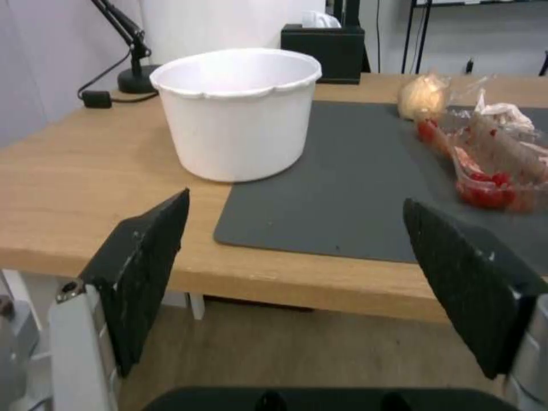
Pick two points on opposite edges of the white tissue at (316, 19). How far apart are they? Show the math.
Physical span: about 8.7 cm
Edges: (302, 19), (336, 19)
Apparent span = 336 - 302 = 34 px
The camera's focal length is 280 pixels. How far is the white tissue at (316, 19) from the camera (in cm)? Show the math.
Depth = focal length * physical span / apparent span = 280 * 8.7 / 34 = 71.6 cm
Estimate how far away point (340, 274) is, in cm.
25.0
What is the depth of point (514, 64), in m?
2.65
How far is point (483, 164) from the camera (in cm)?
36.2
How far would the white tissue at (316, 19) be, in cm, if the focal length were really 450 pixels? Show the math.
Depth = focal length * physical span / apparent span = 450 * 8.7 / 34 = 115.1 cm
